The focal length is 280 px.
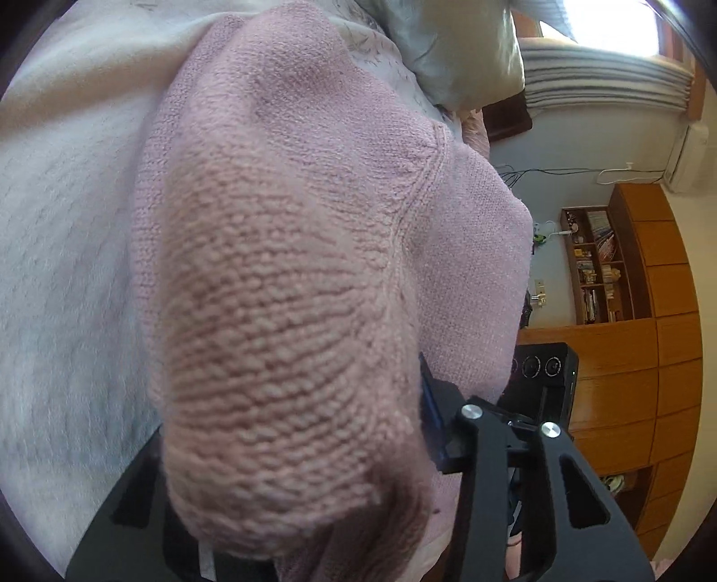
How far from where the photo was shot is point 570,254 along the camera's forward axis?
202.1 centimetres

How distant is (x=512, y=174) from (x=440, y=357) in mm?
2360

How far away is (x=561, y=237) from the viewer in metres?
2.143

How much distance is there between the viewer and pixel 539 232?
2.266m

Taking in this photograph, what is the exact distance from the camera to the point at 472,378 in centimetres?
12.2

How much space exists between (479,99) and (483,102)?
0.104ft

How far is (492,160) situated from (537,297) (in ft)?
4.155

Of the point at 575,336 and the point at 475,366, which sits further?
the point at 575,336

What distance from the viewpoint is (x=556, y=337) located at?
61.20 inches

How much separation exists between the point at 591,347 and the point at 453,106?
1796 mm

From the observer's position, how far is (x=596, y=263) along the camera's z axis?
1.826 meters

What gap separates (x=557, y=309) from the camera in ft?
6.696

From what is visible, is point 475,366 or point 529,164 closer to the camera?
point 475,366

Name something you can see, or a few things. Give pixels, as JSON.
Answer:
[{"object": "soft pink knitted sweater", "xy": [287, 277]}, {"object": "white fluffy blanket", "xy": [58, 250]}, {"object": "shiny pale green pillow", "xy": [461, 49]}]

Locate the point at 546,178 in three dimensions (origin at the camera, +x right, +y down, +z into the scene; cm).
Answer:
(157.6, -98.3, 178.5)

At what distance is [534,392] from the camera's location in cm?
21.1

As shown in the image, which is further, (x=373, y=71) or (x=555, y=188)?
(x=555, y=188)

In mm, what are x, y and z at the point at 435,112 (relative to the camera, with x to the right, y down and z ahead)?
(155, -374, 461)
